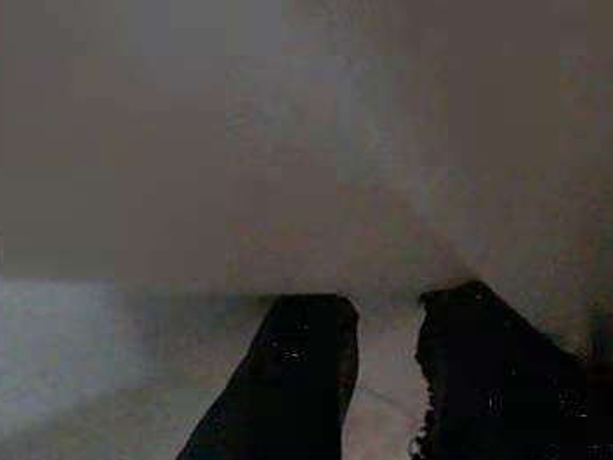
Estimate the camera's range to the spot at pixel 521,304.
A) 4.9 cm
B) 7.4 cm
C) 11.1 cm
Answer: B) 7.4 cm
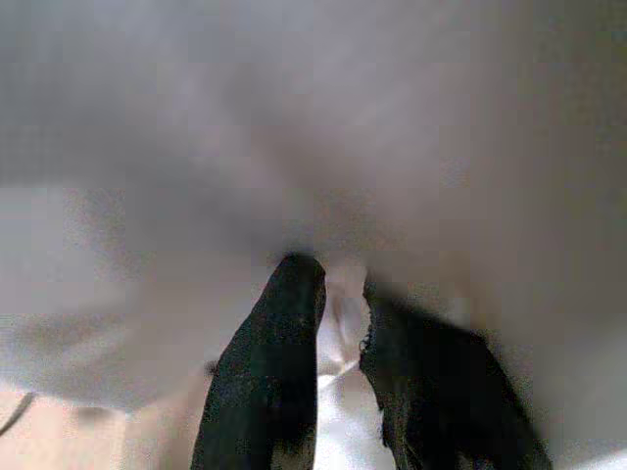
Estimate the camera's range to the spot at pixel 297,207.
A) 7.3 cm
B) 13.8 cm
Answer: A) 7.3 cm
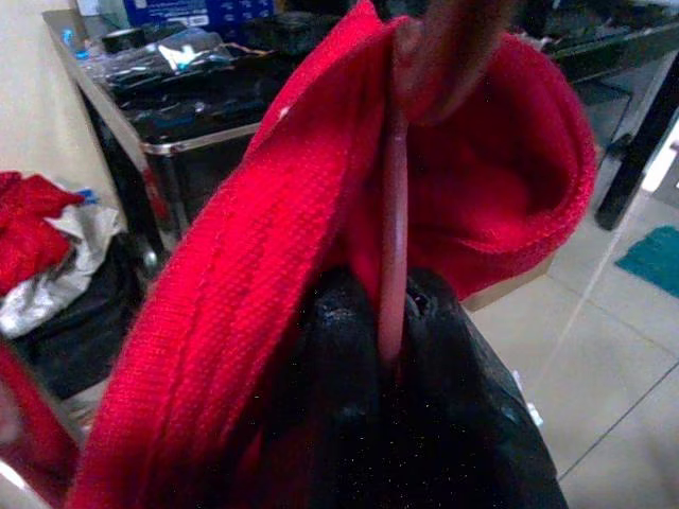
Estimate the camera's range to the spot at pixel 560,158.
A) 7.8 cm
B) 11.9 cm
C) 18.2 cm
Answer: A) 7.8 cm
